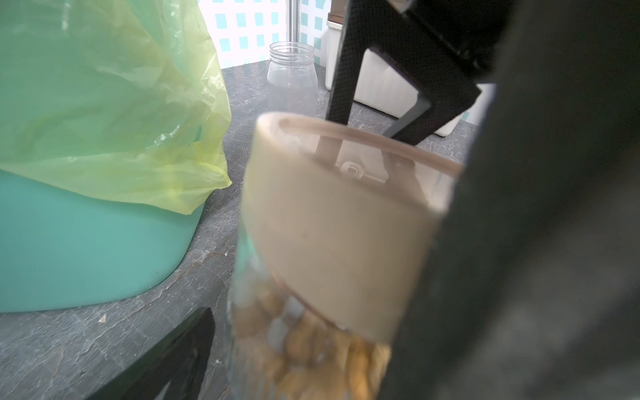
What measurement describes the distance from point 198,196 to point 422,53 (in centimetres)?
16.9

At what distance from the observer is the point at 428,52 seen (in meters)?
0.090

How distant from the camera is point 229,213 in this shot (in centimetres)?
26.3

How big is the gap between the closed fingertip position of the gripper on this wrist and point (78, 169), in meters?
0.127

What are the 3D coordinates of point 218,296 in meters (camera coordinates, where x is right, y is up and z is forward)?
(-0.093, -0.085, 0.197)

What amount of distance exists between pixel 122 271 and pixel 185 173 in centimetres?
7.9

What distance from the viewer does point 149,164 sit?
12.9cm

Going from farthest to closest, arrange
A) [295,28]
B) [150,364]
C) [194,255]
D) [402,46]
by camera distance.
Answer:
[295,28], [194,255], [402,46], [150,364]

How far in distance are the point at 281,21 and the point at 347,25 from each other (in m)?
0.772

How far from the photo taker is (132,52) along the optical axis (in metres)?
0.102

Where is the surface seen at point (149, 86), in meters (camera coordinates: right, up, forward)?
(-0.088, 0.051, 0.113)

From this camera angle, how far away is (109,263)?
146mm

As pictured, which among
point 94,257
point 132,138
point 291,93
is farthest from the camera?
point 291,93

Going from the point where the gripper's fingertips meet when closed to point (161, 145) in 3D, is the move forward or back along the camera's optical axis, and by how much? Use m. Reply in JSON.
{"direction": "forward", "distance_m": 0.037}

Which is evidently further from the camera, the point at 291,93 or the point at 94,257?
the point at 291,93

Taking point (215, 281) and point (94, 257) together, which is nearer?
point (94, 257)

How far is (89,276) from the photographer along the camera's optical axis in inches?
5.72

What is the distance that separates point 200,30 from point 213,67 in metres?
0.026

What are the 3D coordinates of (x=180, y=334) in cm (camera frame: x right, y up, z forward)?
(-4.8, -4.4, 7.5)

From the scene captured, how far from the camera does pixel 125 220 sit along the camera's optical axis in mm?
139

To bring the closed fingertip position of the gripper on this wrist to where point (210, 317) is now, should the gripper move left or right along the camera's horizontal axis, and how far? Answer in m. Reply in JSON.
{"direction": "left", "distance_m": 0.048}

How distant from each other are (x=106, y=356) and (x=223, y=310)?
7.9cm

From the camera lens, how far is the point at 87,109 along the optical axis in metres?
0.093

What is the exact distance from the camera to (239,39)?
620 millimetres

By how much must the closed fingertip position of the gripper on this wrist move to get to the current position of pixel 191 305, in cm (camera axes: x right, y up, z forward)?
(-11.3, -3.9, 9.5)

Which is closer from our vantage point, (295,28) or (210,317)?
(210,317)

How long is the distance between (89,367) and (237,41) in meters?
0.691
